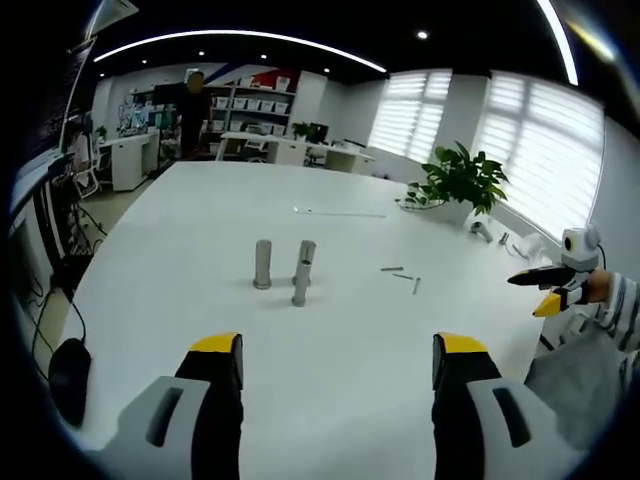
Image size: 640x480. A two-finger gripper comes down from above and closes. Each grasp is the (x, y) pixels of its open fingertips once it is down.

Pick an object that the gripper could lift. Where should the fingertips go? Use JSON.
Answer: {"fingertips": [[250, 265], [274, 260]]}

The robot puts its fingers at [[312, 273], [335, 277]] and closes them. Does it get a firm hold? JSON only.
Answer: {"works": false, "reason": "misses"}

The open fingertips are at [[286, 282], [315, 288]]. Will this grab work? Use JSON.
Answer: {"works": true}

